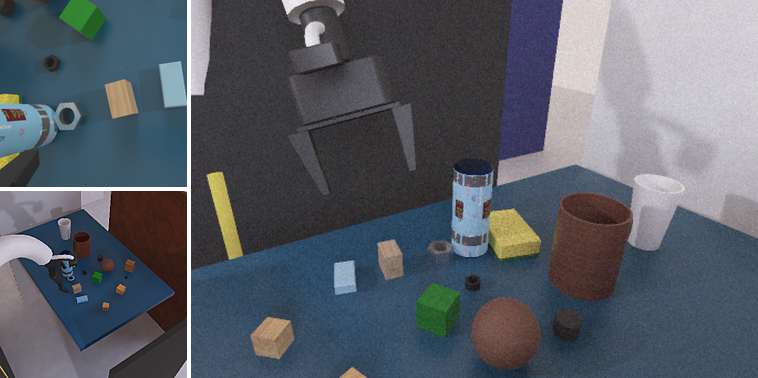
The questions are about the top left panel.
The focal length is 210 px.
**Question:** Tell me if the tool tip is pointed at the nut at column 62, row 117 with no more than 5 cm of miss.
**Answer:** Nope.

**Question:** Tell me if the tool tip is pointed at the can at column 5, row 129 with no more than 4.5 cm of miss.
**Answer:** Nope.

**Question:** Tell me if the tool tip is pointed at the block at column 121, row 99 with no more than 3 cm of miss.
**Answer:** Yep.

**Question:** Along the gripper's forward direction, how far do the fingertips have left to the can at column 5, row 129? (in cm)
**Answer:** 4.5

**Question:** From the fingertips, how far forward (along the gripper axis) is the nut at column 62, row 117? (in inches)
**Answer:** 4.8

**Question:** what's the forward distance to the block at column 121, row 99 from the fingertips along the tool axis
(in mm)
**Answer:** 86

